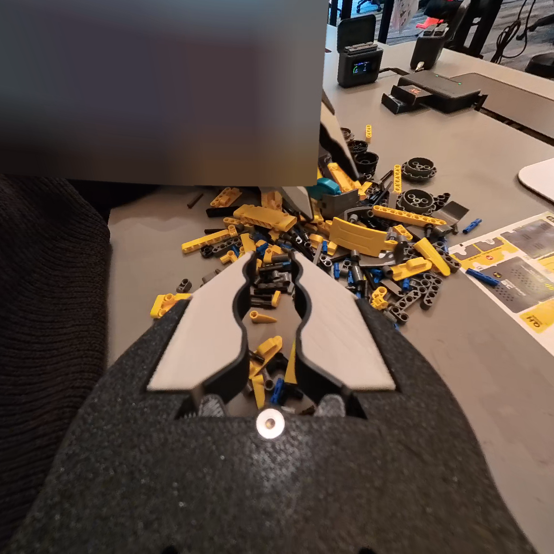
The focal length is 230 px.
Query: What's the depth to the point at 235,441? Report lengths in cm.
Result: The camera is 4.9cm from the point at 235,441.
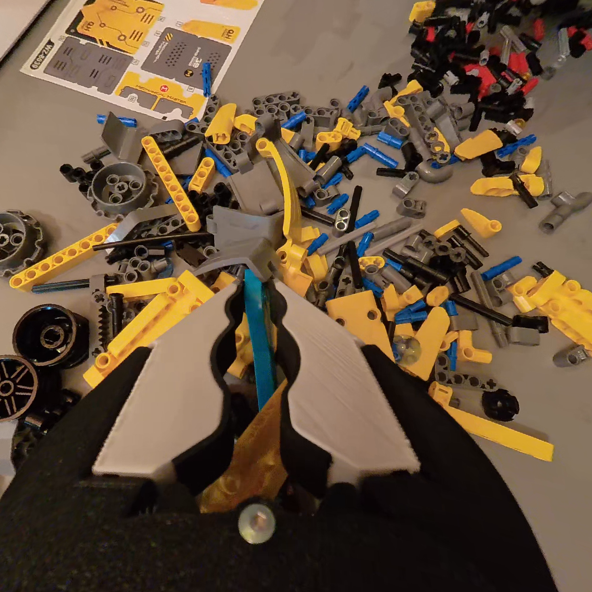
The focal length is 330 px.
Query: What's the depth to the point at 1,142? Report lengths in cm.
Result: The camera is 19.2cm from the point at 1,142.
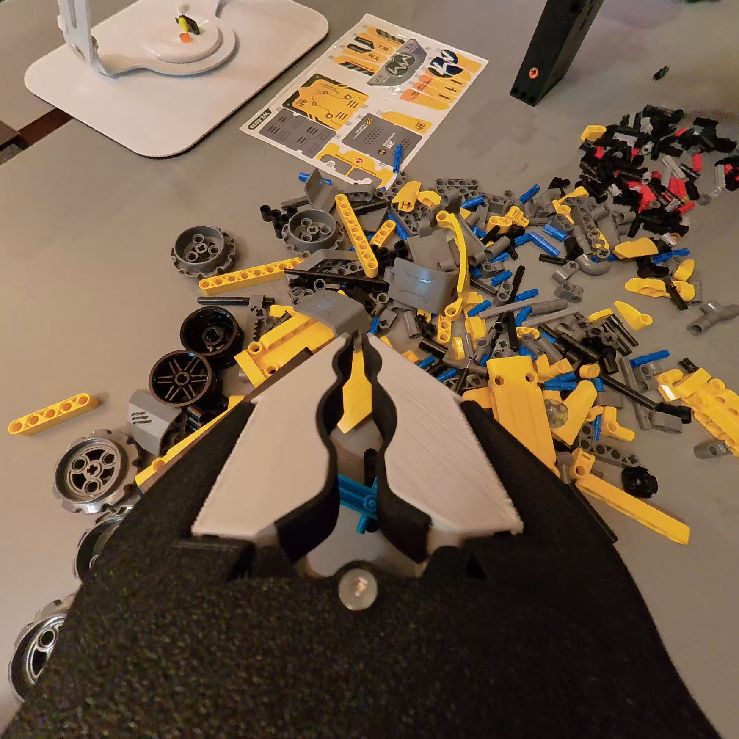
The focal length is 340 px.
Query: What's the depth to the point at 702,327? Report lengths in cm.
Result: The camera is 21.5cm from the point at 702,327.
